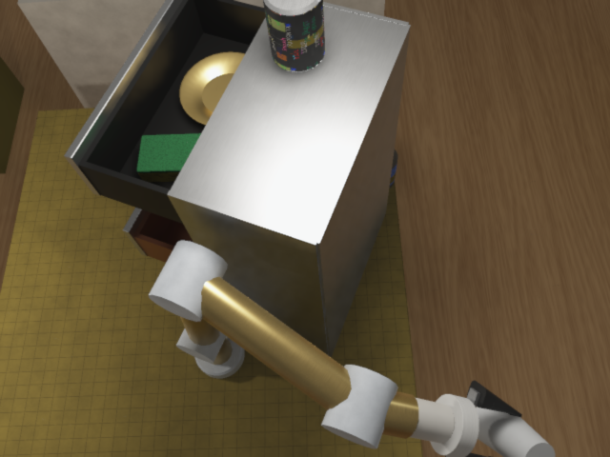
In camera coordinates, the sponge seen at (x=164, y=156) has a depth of 85.7 cm.
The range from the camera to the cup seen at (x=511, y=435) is 81.0 cm.
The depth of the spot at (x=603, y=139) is 216.3 cm.
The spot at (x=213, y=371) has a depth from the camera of 118.3 cm.
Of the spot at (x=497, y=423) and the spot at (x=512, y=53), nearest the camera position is the spot at (x=497, y=423).
